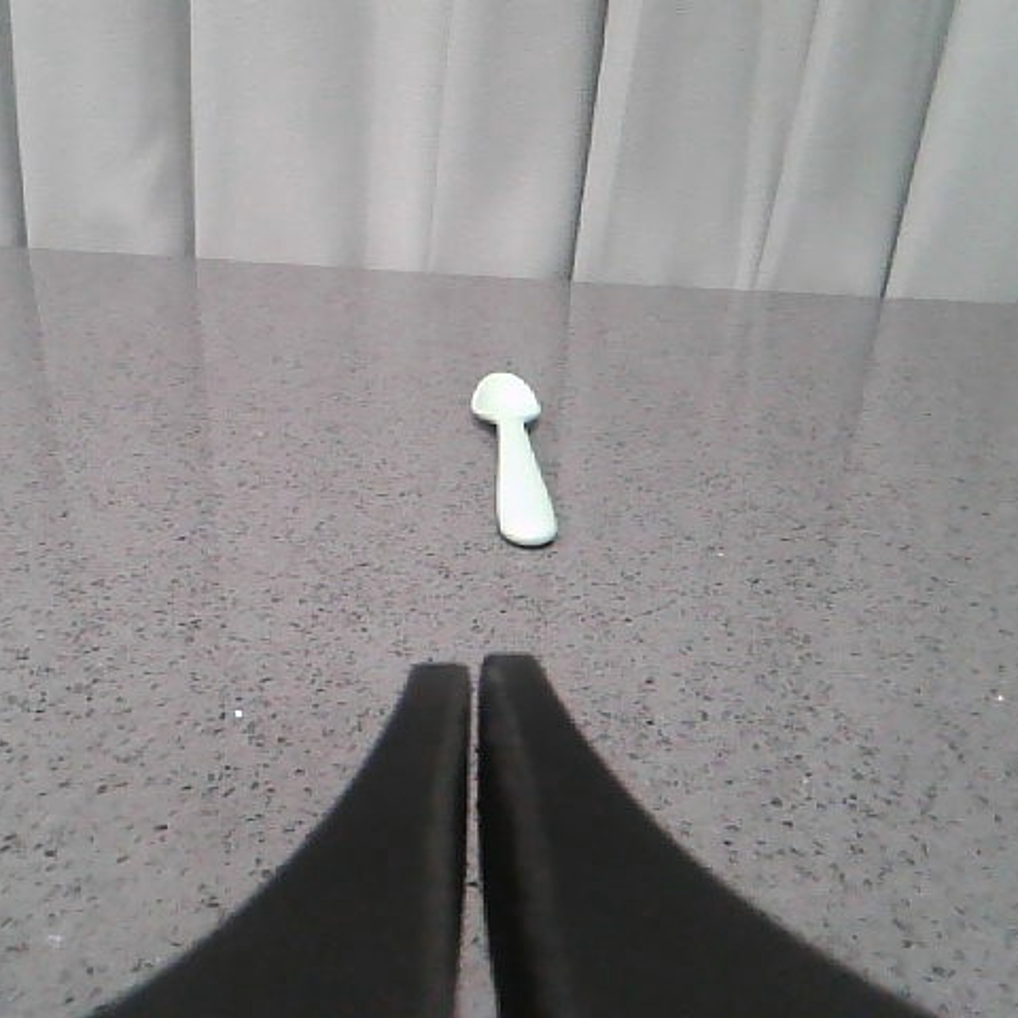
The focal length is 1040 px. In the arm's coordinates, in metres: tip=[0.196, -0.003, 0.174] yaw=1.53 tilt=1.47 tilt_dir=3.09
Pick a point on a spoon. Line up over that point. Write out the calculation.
Spoon: pixel (501, 401)
Going straight down, the gripper lands: below the image
Error right in the image ≈ 0.035 m
Error up in the image ≈ 0.365 m
Image right, in the arm's axes = (cos(yaw), sin(yaw)) = (cos(1.53), sin(1.53)) = (0.041, 0.999)
Image up, in the arm's axes = (-sin(yaw), cos(yaw)) = (-0.999, 0.041)
Move = error right * image right + error up * image up = 0.035 * (0.041, 0.999) + 0.365 * (-0.999, 0.041) = (-0.363, 0.050) m
New position = tip + move = (0.196, -0.003) + (-0.363, 0.050) = (-0.167, 0.047) m
Length of the move = sqrt((-0.363)^2 + 0.050^2) = 0.366 m
Lined up before moving (within 0.02 m)? 0.366 >= 0.02, so no
